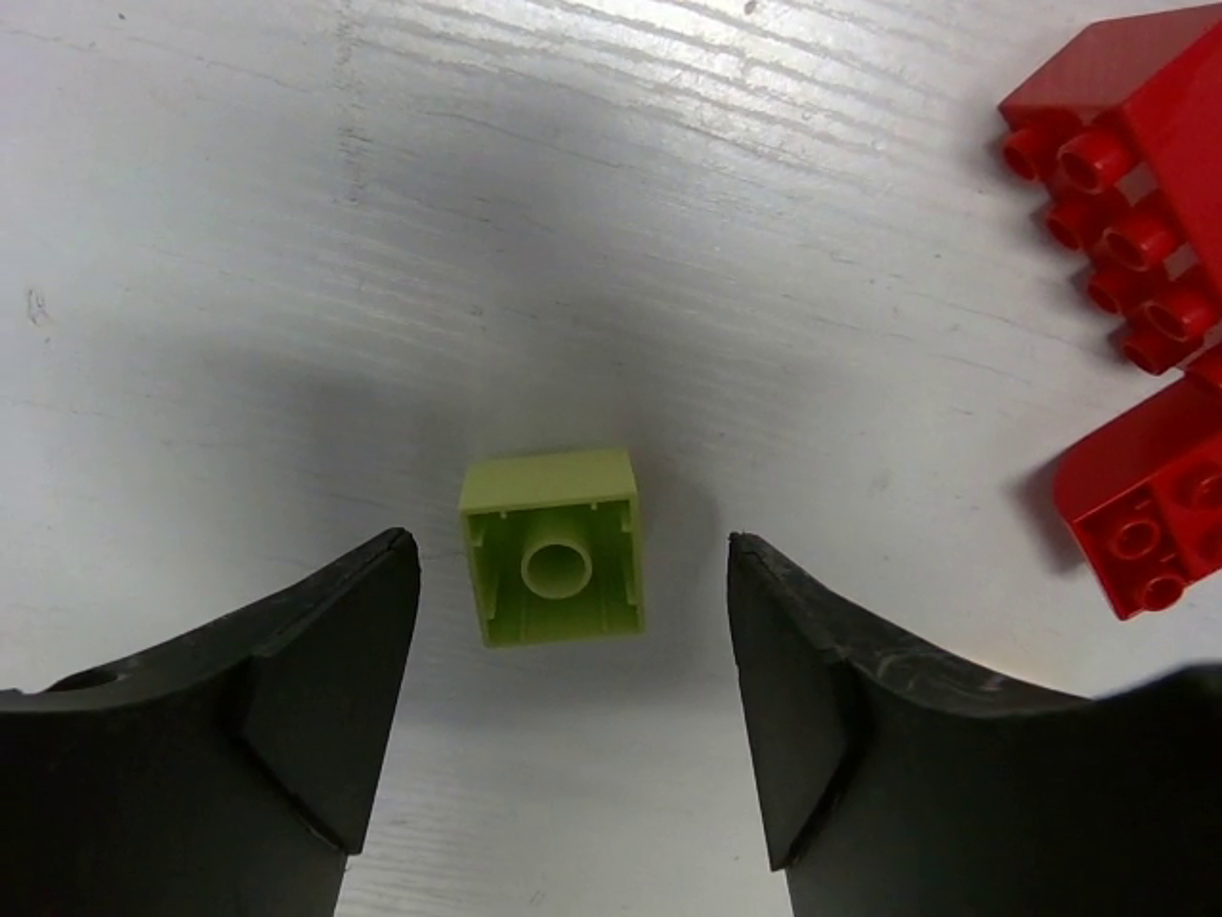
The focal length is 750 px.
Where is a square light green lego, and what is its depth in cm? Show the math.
Pixel: (548, 520)
Edges: (544, 454), (561, 639)
Span in pixels = √((561 - 544)² + (639 - 454)²) = 186 px
True span ≈ 3.6 cm
Distance = focal length × true span / span in pixels = 750 × 3.6 / 186 = 14.5 cm
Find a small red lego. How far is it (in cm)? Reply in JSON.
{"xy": [1117, 119], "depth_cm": 10.3}
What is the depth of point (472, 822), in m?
0.20
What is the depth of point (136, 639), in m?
0.17
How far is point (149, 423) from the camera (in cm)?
14.5
